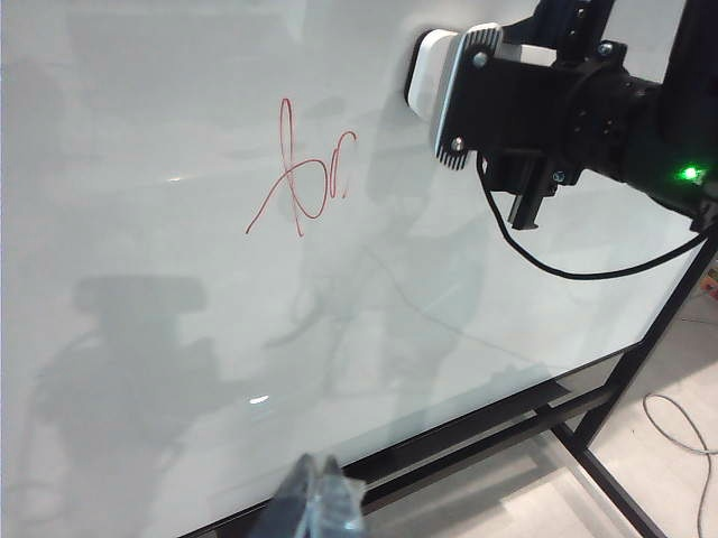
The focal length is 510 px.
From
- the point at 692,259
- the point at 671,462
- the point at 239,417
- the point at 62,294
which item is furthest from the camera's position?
the point at 671,462

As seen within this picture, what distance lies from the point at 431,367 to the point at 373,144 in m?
0.353

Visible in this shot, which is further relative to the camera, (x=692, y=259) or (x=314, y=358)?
(x=692, y=259)

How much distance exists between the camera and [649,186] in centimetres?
27.7

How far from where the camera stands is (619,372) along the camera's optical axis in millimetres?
1108

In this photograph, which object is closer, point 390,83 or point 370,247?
point 390,83

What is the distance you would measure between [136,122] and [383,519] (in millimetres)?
1109

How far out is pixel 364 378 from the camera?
60.1 cm

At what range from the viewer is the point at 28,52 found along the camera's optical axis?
265mm

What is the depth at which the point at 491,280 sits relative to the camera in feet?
2.004

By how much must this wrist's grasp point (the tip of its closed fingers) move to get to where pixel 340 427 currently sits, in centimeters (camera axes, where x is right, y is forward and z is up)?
(-2.6, 54.8, -16.1)

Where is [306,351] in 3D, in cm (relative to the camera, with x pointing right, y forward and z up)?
(-6.3, 51.8, -8.3)

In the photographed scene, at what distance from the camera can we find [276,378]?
1.705ft

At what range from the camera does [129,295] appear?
379 millimetres

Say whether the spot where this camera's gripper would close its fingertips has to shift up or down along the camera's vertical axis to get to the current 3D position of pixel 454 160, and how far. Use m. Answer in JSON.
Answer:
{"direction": "up", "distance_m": 0.104}

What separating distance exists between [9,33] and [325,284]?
29.1 cm

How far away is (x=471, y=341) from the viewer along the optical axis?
2.220 ft

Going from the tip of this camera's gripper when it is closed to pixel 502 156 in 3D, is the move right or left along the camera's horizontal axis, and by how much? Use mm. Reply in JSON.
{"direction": "right", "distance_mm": 92}

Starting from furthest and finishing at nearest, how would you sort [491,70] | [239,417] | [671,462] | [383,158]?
[671,462] > [239,417] > [383,158] > [491,70]

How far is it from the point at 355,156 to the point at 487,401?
557 millimetres

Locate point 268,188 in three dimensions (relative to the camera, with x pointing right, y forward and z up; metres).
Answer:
(-0.075, 0.382, 0.061)

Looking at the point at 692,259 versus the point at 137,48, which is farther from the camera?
the point at 692,259

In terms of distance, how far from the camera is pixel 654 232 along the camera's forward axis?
2.465 feet

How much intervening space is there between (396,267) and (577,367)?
56.8cm

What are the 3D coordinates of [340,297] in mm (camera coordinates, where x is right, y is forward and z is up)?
(-27, 494, -26)

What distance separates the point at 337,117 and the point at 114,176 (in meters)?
0.155

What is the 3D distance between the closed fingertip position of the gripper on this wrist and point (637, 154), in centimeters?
25.9
